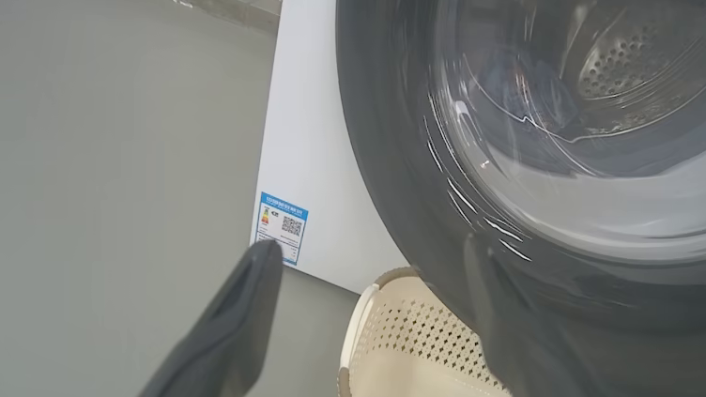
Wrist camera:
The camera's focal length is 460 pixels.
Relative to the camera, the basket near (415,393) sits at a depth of 22.2 inches.
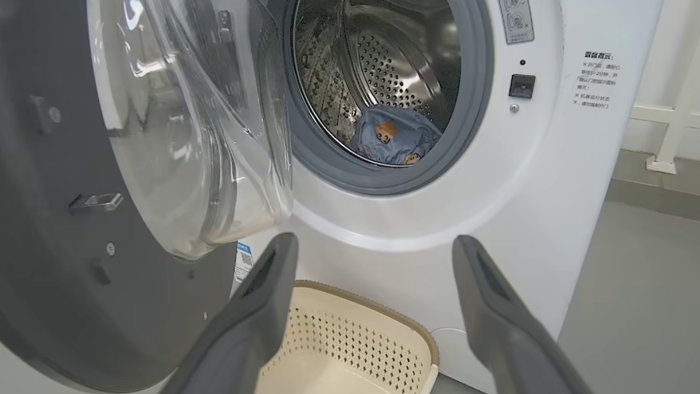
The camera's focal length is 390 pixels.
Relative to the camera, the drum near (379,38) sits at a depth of 28.7 inches.
